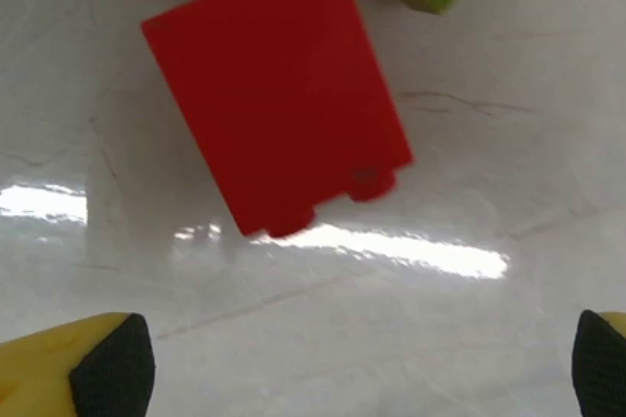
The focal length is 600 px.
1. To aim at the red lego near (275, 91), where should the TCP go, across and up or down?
left: 0.014 metres / up: 0.035 metres
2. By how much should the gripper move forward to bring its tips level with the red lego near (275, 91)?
0.018 metres
